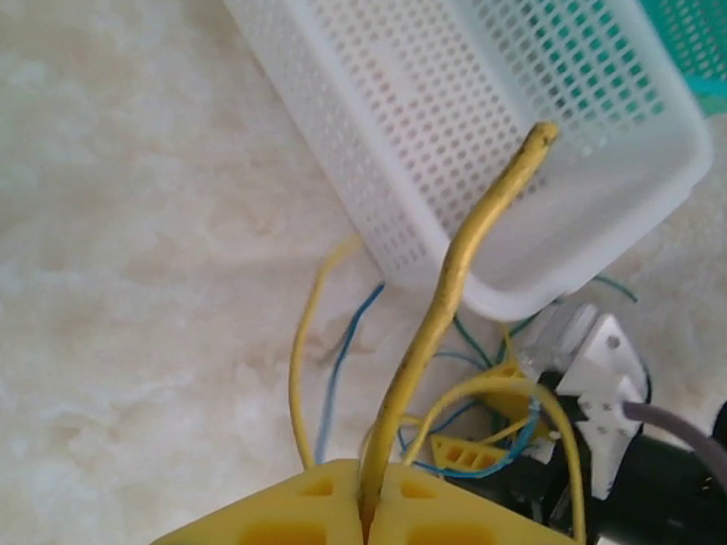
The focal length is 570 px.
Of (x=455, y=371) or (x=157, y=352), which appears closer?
(x=157, y=352)

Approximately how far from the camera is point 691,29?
0.590 metres

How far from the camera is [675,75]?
0.387 metres

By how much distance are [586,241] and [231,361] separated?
0.649ft

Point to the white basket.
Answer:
[488, 78]

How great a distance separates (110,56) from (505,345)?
0.994 feet

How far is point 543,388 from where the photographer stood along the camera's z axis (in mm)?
256

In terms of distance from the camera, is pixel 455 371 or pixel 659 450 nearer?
pixel 659 450

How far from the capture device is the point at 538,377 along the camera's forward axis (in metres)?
0.267

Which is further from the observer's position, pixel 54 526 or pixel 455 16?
pixel 455 16

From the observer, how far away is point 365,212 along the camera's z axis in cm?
32.5

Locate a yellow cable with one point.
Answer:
(459, 266)

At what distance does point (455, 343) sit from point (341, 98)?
0.608ft

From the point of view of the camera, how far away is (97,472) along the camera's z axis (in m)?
0.256

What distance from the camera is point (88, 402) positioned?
262 mm

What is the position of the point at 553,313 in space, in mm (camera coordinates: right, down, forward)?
(94, 20, 279)

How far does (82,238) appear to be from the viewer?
0.929ft

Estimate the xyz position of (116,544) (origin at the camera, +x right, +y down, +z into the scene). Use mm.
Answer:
(-111, 122, 250)

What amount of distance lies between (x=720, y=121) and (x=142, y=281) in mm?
641
